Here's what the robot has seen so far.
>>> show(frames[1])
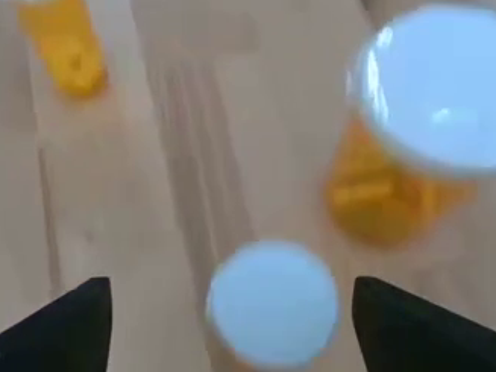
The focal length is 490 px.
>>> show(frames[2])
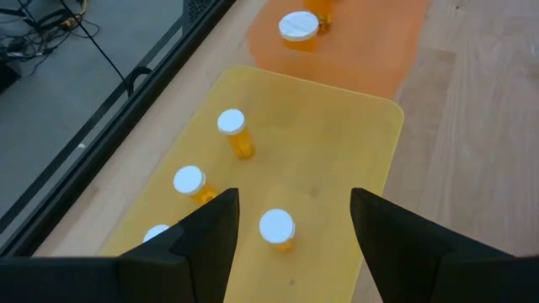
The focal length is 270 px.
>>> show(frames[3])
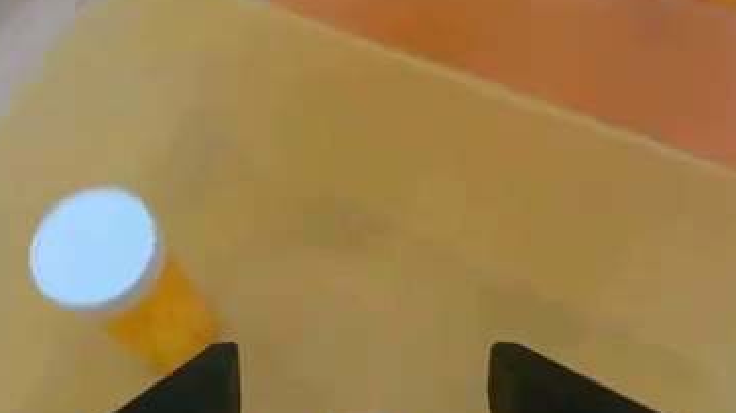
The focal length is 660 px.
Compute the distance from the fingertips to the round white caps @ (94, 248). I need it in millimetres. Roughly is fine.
60 millimeters.
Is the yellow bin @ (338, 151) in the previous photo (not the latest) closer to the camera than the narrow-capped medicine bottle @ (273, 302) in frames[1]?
Nope.
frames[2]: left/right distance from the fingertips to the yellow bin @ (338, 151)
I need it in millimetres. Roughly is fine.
62 millimeters right.
